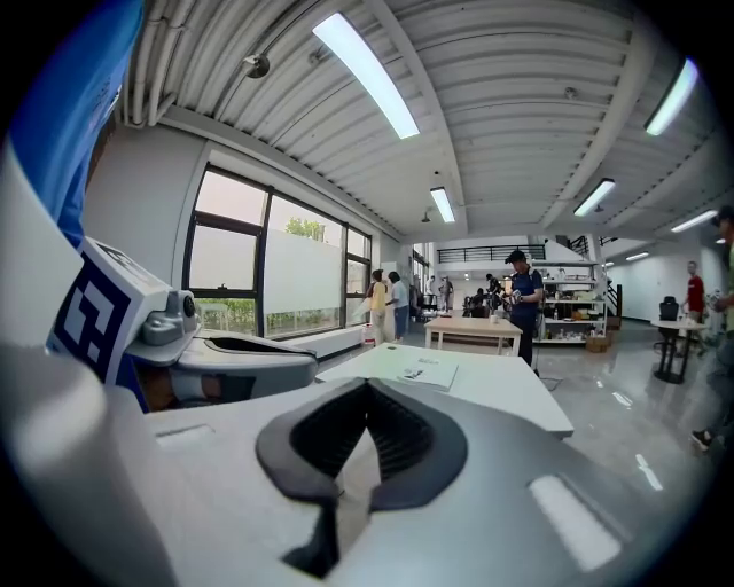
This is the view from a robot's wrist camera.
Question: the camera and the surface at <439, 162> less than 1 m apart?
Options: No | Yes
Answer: No

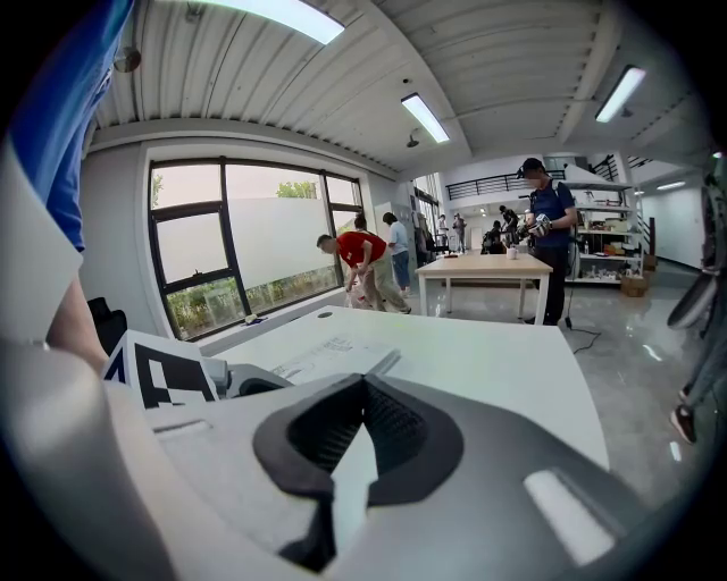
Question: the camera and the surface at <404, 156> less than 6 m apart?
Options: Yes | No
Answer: Yes

